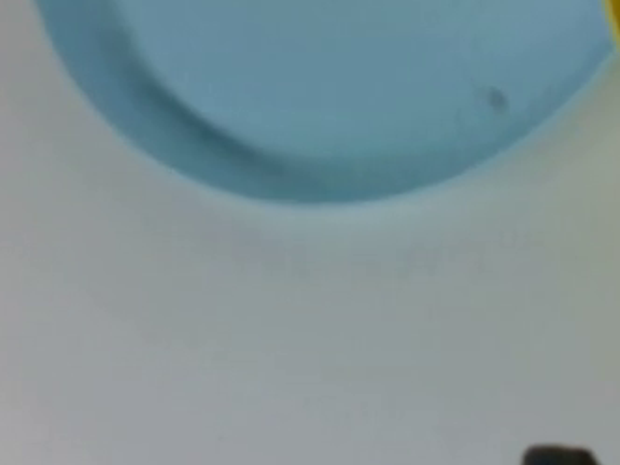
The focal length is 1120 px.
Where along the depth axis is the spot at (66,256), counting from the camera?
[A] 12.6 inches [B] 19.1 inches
A
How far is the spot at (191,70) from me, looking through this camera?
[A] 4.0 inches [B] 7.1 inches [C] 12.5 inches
C
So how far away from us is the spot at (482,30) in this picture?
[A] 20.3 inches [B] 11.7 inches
B
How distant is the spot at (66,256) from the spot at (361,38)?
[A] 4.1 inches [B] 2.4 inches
A
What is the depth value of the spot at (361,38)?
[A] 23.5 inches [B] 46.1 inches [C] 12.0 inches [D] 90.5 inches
C
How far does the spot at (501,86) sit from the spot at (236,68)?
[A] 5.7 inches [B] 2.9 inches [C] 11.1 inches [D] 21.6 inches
B
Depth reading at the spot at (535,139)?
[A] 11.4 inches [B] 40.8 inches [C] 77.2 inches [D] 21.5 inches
A
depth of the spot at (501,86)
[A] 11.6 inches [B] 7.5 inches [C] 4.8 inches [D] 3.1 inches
A
